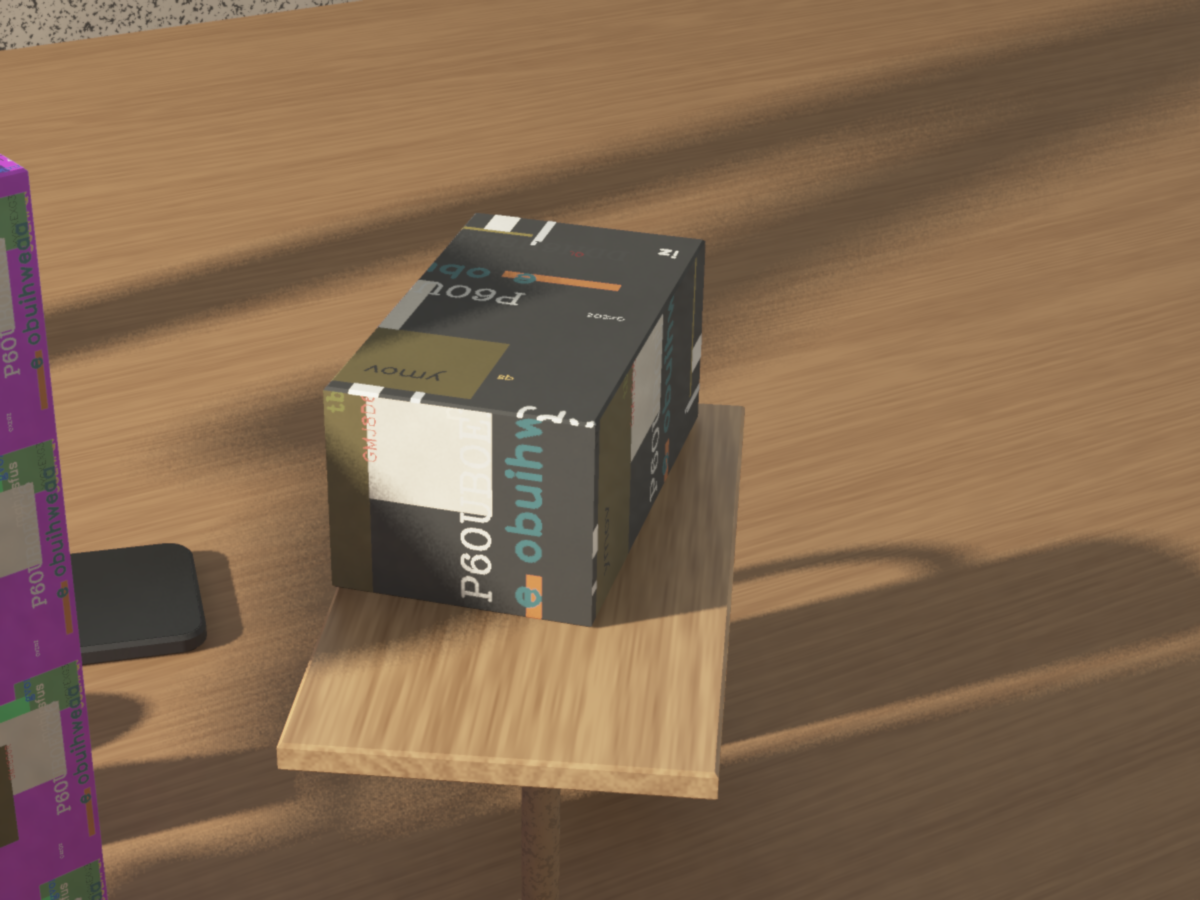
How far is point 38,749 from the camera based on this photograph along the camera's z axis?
0.62 metres

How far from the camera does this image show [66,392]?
1.05m

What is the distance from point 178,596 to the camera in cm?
87.2

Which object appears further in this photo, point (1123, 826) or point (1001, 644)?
point (1001, 644)

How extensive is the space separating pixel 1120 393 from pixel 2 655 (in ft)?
2.06

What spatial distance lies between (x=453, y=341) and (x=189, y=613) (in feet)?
1.02

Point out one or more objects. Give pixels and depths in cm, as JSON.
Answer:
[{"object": "box", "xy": [515, 418], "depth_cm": 55.4}]

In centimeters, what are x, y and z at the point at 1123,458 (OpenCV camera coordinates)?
(23.9, 0.4, 100.7)

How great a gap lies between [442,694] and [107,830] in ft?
0.82

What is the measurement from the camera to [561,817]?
0.76 meters

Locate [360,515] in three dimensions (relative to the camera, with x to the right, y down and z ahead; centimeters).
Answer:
(-6.3, 1.7, 58.0)

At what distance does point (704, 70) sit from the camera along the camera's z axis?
1.49m

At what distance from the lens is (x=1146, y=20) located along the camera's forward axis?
1613mm

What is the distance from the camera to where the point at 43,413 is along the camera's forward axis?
1.908 ft

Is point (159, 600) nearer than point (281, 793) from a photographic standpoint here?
No

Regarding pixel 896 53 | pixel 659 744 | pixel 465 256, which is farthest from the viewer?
pixel 896 53

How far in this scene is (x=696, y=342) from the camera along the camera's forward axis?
66.6 cm

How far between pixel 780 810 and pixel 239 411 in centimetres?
37.8
